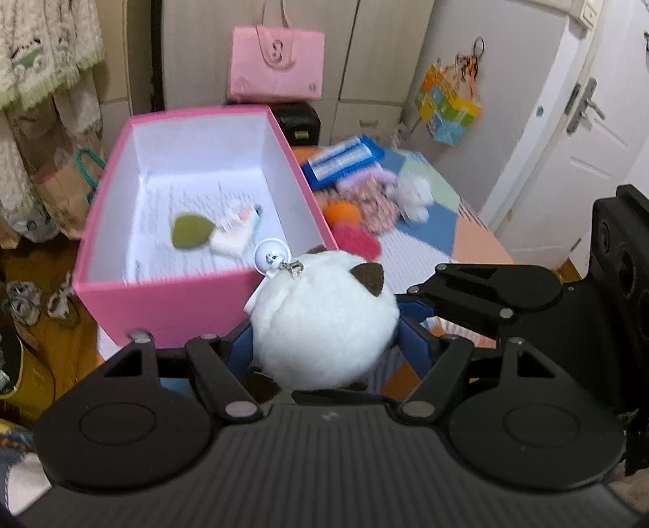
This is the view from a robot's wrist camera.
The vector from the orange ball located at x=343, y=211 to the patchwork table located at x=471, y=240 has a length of 22.6 cm.
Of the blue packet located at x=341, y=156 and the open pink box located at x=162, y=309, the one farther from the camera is the blue packet.
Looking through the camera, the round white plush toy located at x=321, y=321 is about 12.7 cm away.
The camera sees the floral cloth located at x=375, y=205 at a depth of 41.3 cm.
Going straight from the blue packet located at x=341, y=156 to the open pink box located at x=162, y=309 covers 34.8 cm.
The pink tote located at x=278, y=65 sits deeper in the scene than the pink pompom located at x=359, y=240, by 51.7 cm.
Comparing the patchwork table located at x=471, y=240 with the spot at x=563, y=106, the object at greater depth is the spot at x=563, y=106.
